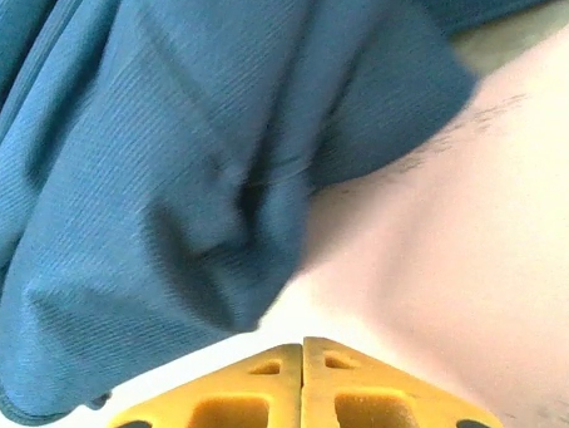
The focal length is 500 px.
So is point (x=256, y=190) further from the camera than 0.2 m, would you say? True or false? False
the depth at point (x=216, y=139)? 0.076 m
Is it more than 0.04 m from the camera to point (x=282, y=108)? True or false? True
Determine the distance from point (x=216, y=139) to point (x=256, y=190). 0.014 m
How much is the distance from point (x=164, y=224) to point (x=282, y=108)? 0.026 m
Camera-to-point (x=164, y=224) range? 0.079 m
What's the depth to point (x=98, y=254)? 0.081 m
